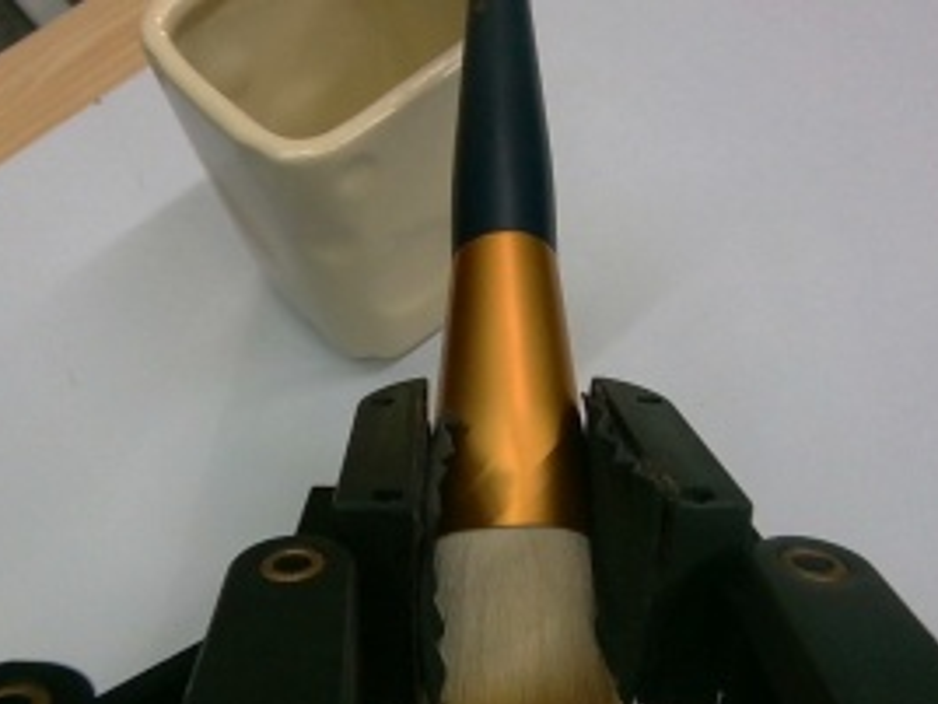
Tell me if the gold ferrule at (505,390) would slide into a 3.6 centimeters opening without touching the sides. Yes
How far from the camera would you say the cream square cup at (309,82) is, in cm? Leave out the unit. 25.3
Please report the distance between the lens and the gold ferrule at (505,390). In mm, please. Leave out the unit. 98
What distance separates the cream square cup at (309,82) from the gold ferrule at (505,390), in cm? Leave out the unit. 19.6
